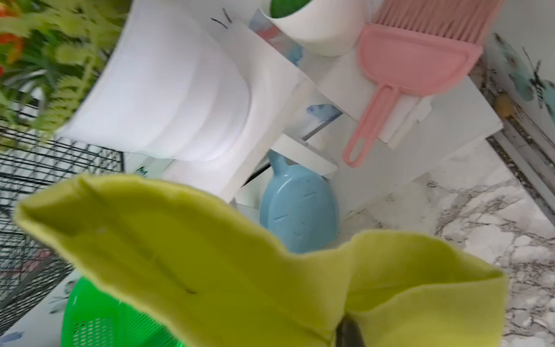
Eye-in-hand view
**between the spot at (x=45, y=121) and the spot at (x=539, y=60) which is further from camera
Return JSON.**
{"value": "spot at (x=539, y=60)"}

**the spot at (x=447, y=238) further than 30 inches from cam
Return JSON.**
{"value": false}

**Which of these two is further from the camera: the spot at (x=117, y=102), the spot at (x=542, y=88)? Return JSON.**
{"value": "spot at (x=542, y=88)"}

**Tell me which of the spot at (x=386, y=30) and the spot at (x=542, y=20) is more distant from the lens. Return JSON.**
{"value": "spot at (x=386, y=30)"}

**For the log: distance between the spot at (x=386, y=30) and the spot at (x=45, y=121)? I need it in inches. No need to be exact. Return JSON.**
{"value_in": 11}

**Quick check: how far is the spot at (x=447, y=238) from the spot at (x=539, y=60)? I need it in inches. No need to be exact. Return JSON.**
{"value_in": 8}

